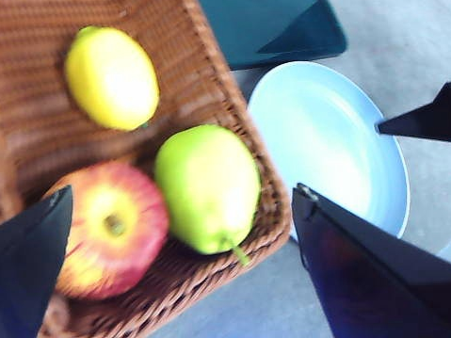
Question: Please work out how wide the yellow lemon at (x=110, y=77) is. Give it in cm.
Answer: 8 cm

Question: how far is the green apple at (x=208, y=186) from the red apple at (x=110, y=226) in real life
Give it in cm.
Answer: 7 cm

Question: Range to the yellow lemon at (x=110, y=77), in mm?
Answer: 282 mm

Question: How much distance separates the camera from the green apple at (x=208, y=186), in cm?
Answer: 26 cm

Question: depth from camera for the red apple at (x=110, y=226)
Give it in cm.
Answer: 23 cm

